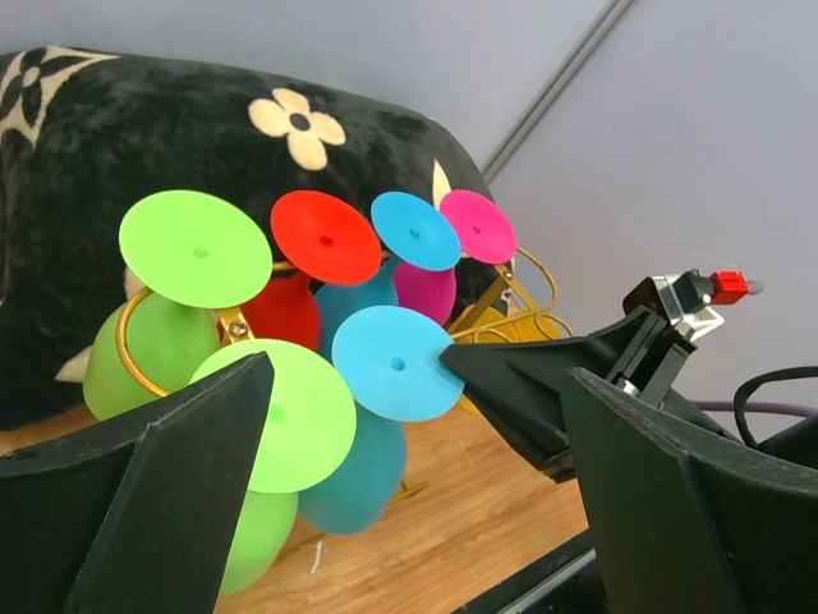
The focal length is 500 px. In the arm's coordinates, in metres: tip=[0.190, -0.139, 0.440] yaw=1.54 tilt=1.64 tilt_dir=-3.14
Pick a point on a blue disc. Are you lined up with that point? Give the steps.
Blue disc: pixel (413, 229)
Where the gripper would land if lowered vertically: (311, 484)
Gap right in the image ≈ 0.045 m
Gap up in the image ≈ 0.210 m
Image right, in the arm's axes = (cos(yaw), sin(yaw)) = (cos(1.54), sin(1.54)) = (0.031, 1.000)
Image up, in the arm's axes = (-sin(yaw), cos(yaw)) = (-1.000, 0.031)
Move = gap right × image right + gap up × image up = 0.045 × (0.031, 1.000) + 0.210 × (-1.000, 0.031) = (-0.209, 0.052) m
Goal = tip + move = (0.190, -0.139) + (-0.209, 0.052) = (-0.019, -0.087) m
Distance to move = √((-0.209)² + 0.052²) = 0.215 m
Lined up (within 0.02 m)? 0.215 ≥ 0.02, so no
